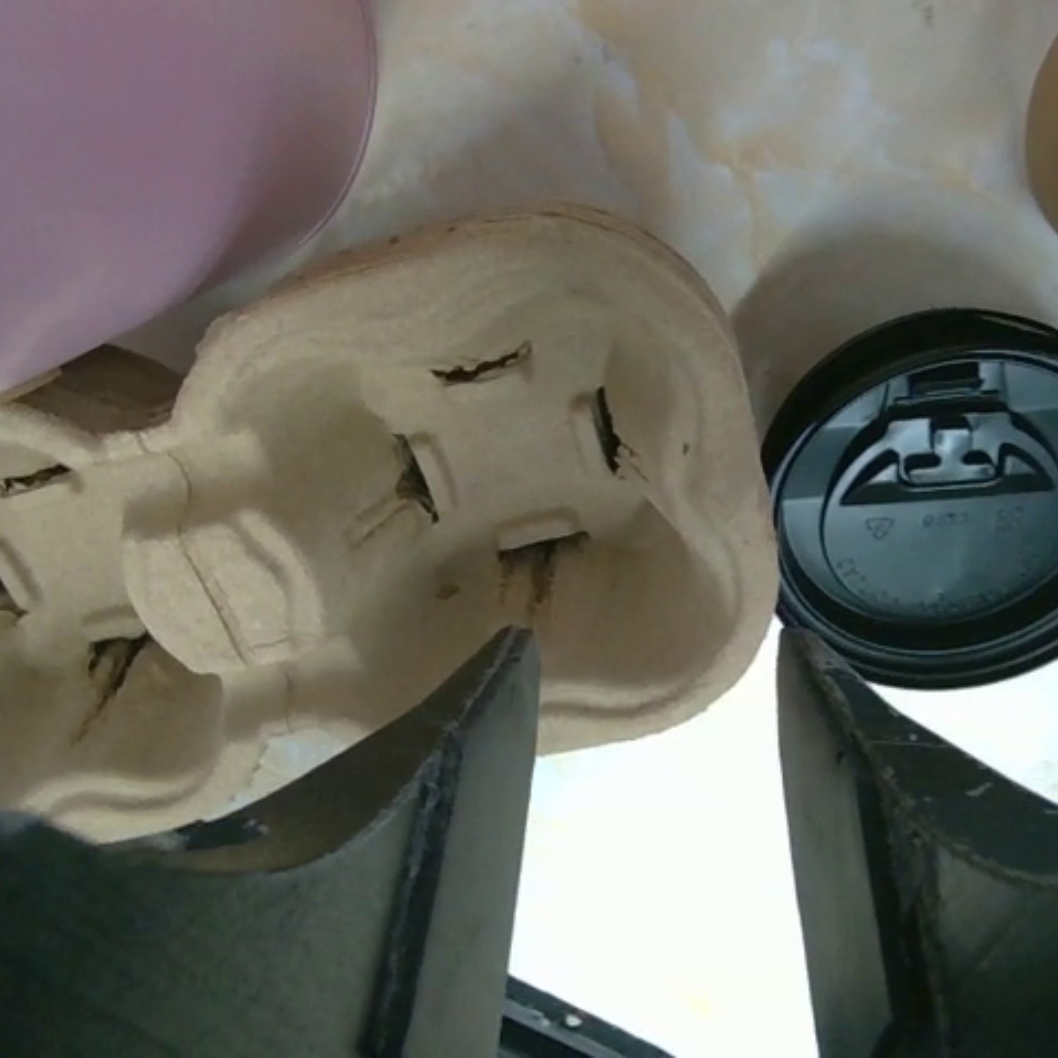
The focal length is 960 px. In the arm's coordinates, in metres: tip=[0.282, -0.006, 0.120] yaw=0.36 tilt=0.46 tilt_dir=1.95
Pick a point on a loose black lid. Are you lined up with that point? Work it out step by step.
Loose black lid: at (966, 497)
Spot straight below the gripper: (656, 539)
Offset right in the image ≈ 0.073 m
Offset up in the image ≈ -0.005 m, ignoring height (the point only appears above the landing spot because of the viewpoint)
Image right, in the arm's axes = (cos(yaw), sin(yaw)) = (cos(0.36), sin(0.36)) = (0.936, 0.352)
Image up, in the arm's axes = (-sin(yaw), cos(yaw)) = (-0.352, 0.936)
Move = offset right × image right + offset up × image up = 0.073 × (0.936, 0.352) + (-0.005) × (-0.352, 0.936) = (0.070, 0.021) m
Goal = tip + move = (0.282, -0.006) + (0.070, 0.021) = (0.352, 0.015) m
Length of the move = √(0.070² + 0.021²) = 0.073 m
Lined up (within 0.02 m)? 0.073 ≥ 0.02, so no
